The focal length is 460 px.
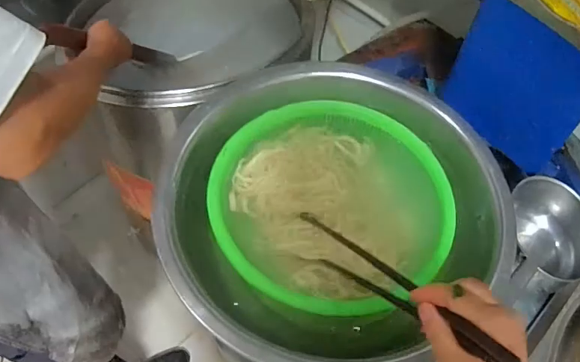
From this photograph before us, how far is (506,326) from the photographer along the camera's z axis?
28.0 centimetres

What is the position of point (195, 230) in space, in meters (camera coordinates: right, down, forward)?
(-0.114, 0.058, 0.548)

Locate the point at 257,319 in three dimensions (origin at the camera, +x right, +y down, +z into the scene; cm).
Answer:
(-3.6, 15.4, 49.5)

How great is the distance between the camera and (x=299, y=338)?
1.569 feet

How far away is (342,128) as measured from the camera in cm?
64.8

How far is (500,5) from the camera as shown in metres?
0.537

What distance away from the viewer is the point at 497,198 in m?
0.537

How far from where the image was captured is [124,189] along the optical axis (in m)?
0.897

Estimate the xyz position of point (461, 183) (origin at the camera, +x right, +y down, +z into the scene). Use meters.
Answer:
(0.221, -0.003, 0.569)

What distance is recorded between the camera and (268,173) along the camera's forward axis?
601mm

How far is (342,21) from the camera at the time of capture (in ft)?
4.110

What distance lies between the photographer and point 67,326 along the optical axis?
619 millimetres
